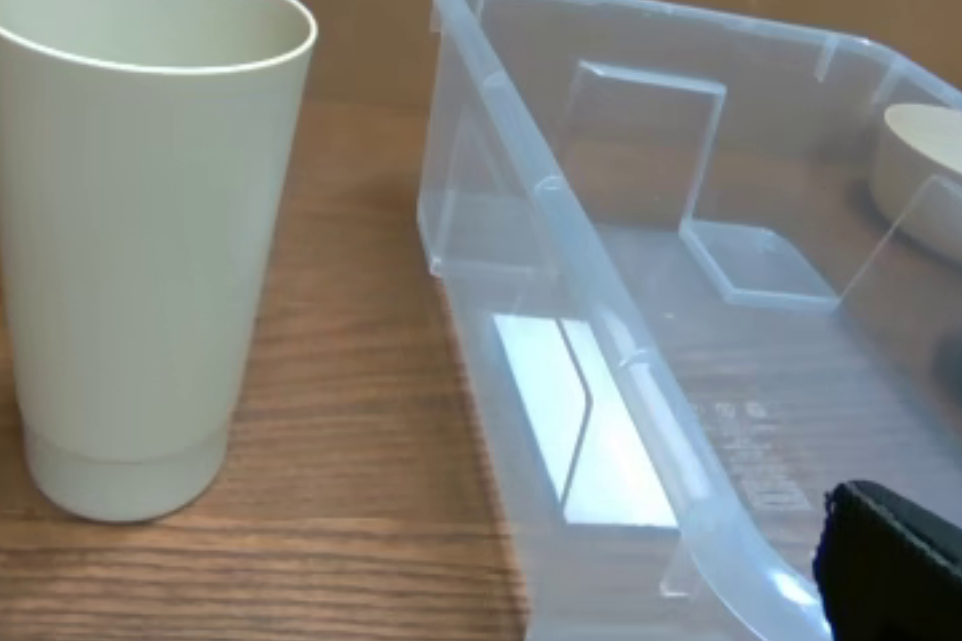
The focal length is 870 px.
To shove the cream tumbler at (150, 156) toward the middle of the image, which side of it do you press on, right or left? left
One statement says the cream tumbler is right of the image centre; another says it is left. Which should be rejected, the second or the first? the first
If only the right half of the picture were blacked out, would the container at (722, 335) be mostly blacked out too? yes
